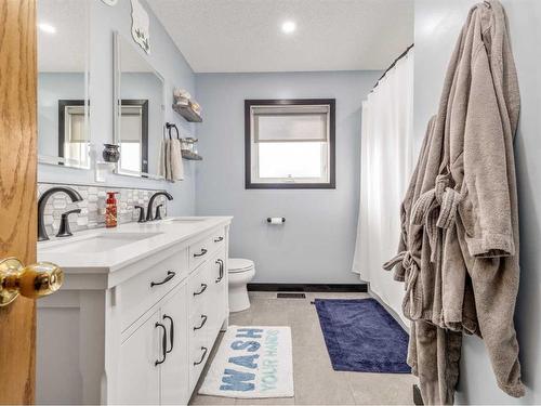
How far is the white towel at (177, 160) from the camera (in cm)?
231.1
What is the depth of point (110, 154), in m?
1.51
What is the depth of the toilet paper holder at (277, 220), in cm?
304.9
